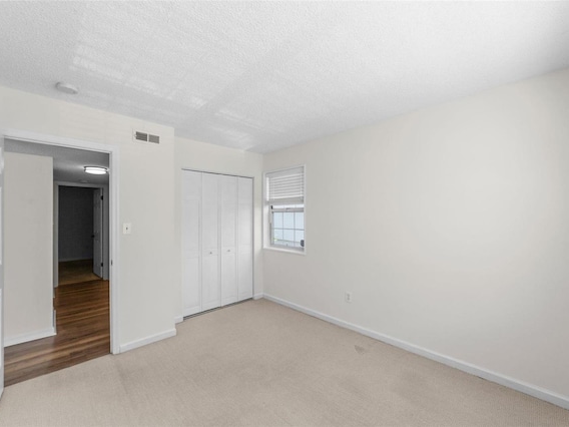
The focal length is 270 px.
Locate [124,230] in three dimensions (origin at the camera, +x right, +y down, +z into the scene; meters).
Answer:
(-1.70, 0.18, 2.97)

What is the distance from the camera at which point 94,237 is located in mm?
7106

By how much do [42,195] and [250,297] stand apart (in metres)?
3.15

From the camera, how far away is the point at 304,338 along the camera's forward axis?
3197 millimetres

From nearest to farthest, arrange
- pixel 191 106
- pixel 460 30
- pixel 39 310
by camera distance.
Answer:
pixel 460 30
pixel 191 106
pixel 39 310

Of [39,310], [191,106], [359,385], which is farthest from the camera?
[39,310]

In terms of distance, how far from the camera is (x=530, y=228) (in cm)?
215

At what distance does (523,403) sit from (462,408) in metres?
0.49

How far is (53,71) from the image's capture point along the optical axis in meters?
2.08

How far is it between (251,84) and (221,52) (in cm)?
47

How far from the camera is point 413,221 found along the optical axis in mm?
2868

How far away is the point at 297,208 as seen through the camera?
14.1 feet

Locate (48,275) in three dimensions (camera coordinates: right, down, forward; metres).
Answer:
(-2.90, 0.76, 3.45)

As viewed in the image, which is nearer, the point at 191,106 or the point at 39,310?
the point at 191,106

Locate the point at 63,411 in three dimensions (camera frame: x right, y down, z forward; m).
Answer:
(-1.60, 1.43, 2.03)

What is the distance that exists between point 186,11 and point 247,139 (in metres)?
2.38

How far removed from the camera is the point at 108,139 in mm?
2873

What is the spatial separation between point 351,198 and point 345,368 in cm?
188

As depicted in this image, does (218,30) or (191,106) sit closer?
(218,30)

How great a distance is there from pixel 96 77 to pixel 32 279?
267 centimetres

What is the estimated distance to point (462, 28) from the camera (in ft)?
5.17

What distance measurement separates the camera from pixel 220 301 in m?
4.27
